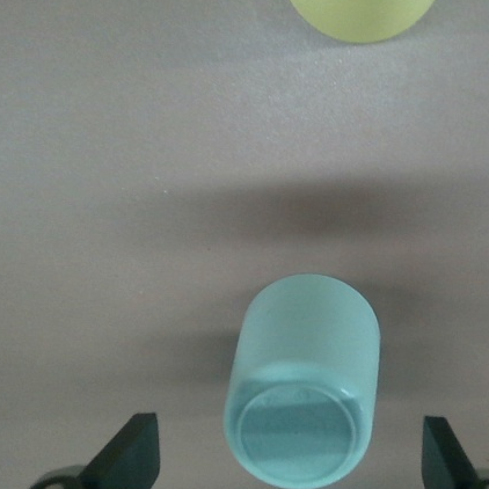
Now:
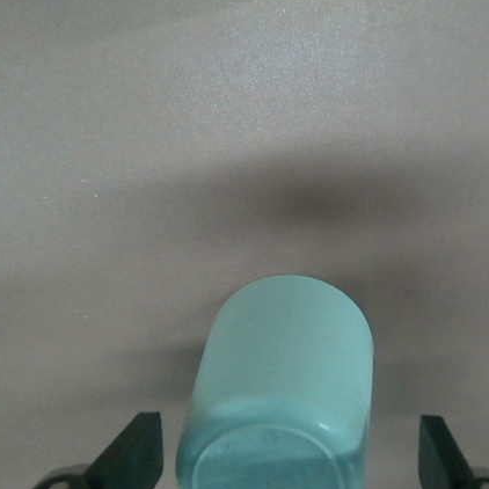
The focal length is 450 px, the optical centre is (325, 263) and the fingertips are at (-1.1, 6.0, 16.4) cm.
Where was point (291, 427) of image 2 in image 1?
[320, 388]
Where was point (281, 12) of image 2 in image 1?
[337, 62]
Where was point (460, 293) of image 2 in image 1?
[458, 302]
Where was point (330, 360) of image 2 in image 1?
[349, 343]
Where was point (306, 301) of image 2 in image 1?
[329, 295]
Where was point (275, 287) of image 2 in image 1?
[302, 283]
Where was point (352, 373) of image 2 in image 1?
[366, 356]
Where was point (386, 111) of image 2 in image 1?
[413, 150]
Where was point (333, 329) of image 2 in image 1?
[350, 318]
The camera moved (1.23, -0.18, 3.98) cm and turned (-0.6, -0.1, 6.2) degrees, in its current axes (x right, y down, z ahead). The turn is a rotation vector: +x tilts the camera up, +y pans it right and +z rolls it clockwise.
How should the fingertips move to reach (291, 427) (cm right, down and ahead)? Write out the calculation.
Same point in image 1: (320, 388)
Lens distortion: small
With the camera's turn undone = (320, 388) rotated by (0.6, 0.1, -6.2) degrees = (334, 383)
Parallax in y = 383 - 427 = -44 px
Pixels from centre = 383 - 263 = 120 px
Depth = (focal length · move down - pixels from centre · move ahead) / parallax = (450 · (-0.18) - 120 · 3.98) / (-44) = (-81 - 477.6) / (-44) = -558.6 / (-44) = 12.7 cm
Right of the camera = (x - centre x) · depth / focal length = (291 - 325) · 12.7 / 450 = -1.0 cm
Down from the camera = (y - centre y) · depth / focal length = (427 - 263) · 12.7 / 450 = 4.6 cm
Offset = (right, down, depth) - fingertips = (-1.0, 4.6, 12.7) - (-1.1, 6.0, 16.4) = (0.1, -1.4, -3.7) cm
Would closing now pinch that exact spot? maybe
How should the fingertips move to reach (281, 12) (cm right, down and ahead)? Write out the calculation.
Same point in image 1: (337, 62)
Lens distortion: small
With the camera's turn undone = (337, 62) rotated by (0.6, 0.1, -6.2) degrees = (316, 56)
Parallax in y = 56 - 12 = 44 px
Pixels from centre = 56 - 263 = -207 px
Depth = (focal length · move down - pixels from centre · move ahead) / parallax = (450 · (-0.18) - (-207) · 3.98) / 44 = (-81 - (-823.86)) / 44 = 742.86 / 44 = 16.9 cm
Right of the camera = (x - centre x) · depth / focal length = (281 - 325) · 16.9 / 450 = -1.7 cm
Down from the camera = (y - centre y) · depth / focal length = (12 - 263) · 16.9 / 450 = -9.4 cm
Offset = (right, down, depth) - fingertips = (-1.7, -9.4, 16.9) - (-1.1, 6.0, 16.4) = (-0.6, -15.4, 0.5) cm
Would closing now pinch that exact spot? no
